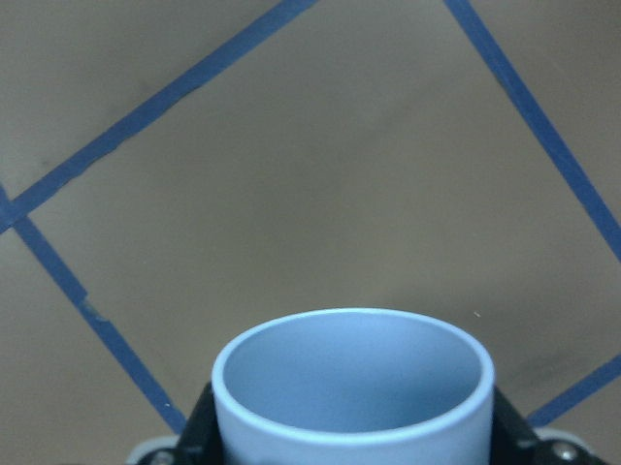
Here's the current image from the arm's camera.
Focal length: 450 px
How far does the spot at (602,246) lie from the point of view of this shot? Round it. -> 23 cm
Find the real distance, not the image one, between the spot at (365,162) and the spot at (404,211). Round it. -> 3 cm
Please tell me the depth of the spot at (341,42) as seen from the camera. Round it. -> 22 cm
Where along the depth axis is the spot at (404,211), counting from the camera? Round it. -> 22 cm
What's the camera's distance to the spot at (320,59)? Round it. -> 22 cm
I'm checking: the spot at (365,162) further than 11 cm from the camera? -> Yes
